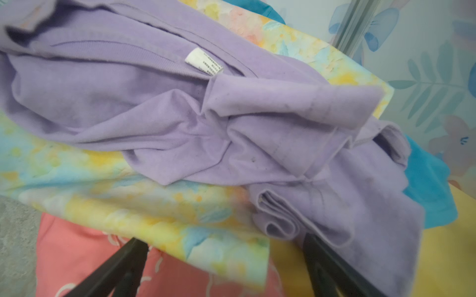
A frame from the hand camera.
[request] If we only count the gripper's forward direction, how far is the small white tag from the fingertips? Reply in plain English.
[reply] Depth-wise, along the approach, the small white tag lies in front of the fingers by 3.2 in.
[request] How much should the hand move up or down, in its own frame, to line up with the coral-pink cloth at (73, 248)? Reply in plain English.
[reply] In the end effector's frame, the vertical correction needed to align with the coral-pink cloth at (73, 248) is 0.9 in down.
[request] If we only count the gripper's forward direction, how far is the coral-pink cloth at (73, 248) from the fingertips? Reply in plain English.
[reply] Depth-wise, along the approach, the coral-pink cloth at (73, 248) lies in front of the fingers by 0.5 in.
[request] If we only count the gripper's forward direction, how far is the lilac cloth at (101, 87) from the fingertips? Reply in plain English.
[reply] Depth-wise, along the approach, the lilac cloth at (101, 87) lies in front of the fingers by 2.2 in.
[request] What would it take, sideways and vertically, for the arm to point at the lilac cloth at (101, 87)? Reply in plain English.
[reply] The alignment correction needed for the lilac cloth at (101, 87) in the gripper's own frame is 3.2 in to the left and 2.8 in up.
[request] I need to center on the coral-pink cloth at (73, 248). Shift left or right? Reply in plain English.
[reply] To grasp the coral-pink cloth at (73, 248), the jaws have to slide left.
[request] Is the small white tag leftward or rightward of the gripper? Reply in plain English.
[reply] To center on the small white tag, the arm must translate left.
